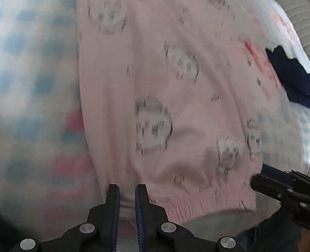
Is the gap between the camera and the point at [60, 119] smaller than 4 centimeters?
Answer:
No.
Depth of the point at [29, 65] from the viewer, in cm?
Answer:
Around 10.3 centimeters.
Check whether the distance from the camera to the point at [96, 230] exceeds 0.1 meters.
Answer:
No.
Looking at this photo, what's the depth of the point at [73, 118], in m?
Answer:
Around 0.111 meters.
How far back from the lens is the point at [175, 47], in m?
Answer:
Around 0.180 meters.
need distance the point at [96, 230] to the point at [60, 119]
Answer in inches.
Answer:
Around 2.7 inches.
